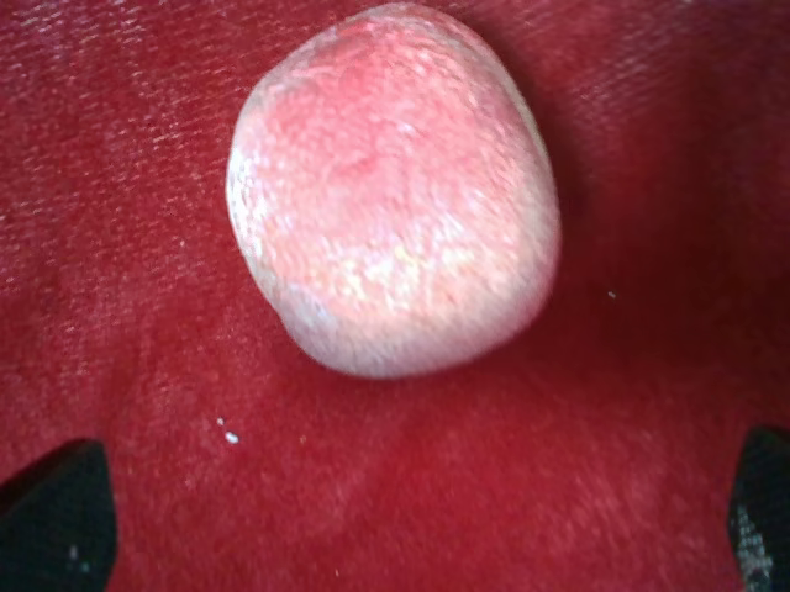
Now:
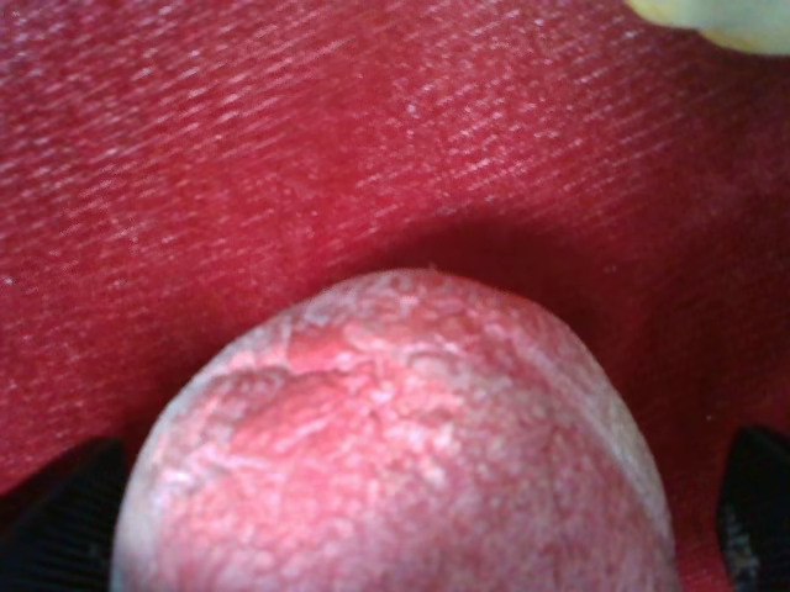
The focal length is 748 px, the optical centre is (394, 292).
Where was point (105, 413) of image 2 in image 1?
[190, 147]
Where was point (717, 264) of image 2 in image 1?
[601, 70]
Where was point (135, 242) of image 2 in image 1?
[222, 20]
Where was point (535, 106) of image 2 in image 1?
out of view
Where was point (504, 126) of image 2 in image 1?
out of view
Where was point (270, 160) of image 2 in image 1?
out of view
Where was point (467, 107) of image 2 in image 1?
out of view
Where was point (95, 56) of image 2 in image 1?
out of view
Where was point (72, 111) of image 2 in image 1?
out of view
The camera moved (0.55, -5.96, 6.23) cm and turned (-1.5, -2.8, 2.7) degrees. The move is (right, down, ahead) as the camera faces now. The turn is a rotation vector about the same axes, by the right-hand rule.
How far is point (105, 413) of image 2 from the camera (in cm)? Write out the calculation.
Same point in image 1: (190, 147)
Lens distortion: small
With the camera's turn undone = (190, 147) rotated by (1.5, 2.8, -2.7) degrees = (221, 137)
Shift in y = 137 - 413 = -276 px
Pixels from centre = 137 - 292 = -155 px
Depth = (focal length * move down - pixels from centre * move ahead) / shift = (748 * (-5.96) - (-155) * 6.23) / (-276) = (-4458.08 - (-965.65)) / (-276) = -3492.43 / (-276) = 12.7 cm
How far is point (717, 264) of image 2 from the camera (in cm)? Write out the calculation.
Same point in image 1: (601, 70)
Lens distortion: small
With the camera's turn undone = (601, 70) rotated by (1.5, 2.8, -2.7) degrees = (631, 34)
Shift in y = 34 - 264 = -230 px
Pixels from centre = 34 - 292 = -258 px
Depth = (focal length * move down - pixels from centre * move ahead) / shift = (748 * (-5.96) - (-258) * 6.23) / (-230) = (-4458.08 - (-1607.34)) / (-230) = -2850.74 / (-230) = 12.4 cm
